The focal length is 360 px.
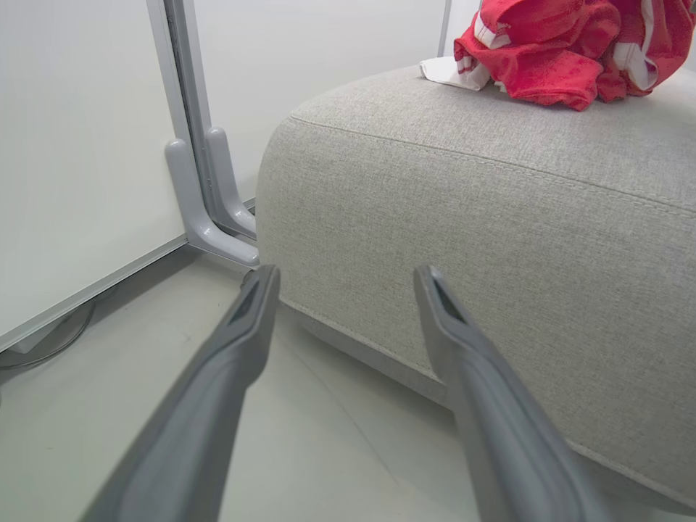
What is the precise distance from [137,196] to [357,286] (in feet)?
1.275

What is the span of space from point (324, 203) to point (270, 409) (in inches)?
11.36

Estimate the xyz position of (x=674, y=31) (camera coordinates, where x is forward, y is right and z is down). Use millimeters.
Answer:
(267, 272, -191)

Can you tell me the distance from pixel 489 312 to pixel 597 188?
11.8 cm

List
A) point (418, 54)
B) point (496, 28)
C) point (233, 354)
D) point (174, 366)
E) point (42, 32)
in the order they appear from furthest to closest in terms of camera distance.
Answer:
point (418, 54) → point (174, 366) → point (42, 32) → point (496, 28) → point (233, 354)

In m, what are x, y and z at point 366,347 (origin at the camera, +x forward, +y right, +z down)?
(0.408, 0.022, 0.099)

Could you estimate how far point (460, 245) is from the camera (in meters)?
0.273

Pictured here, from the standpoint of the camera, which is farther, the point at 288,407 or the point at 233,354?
the point at 288,407

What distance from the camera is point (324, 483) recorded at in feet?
1.300

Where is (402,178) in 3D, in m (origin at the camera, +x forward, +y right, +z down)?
(0.287, 0.045, -0.067)

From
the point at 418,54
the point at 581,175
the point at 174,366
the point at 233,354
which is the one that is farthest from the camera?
the point at 418,54

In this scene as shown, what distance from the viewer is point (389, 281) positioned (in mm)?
328

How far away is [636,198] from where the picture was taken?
217mm

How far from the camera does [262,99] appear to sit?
67.0 cm

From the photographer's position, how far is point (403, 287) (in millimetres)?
322

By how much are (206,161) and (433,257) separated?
1.605 ft

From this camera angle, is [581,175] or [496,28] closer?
[581,175]

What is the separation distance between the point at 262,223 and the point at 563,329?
12.31 inches

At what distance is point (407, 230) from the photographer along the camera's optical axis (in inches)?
11.57

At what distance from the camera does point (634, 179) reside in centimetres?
22.2

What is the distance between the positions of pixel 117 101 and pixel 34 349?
376 millimetres

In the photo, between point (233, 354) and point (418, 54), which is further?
point (418, 54)

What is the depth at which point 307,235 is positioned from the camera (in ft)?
1.194
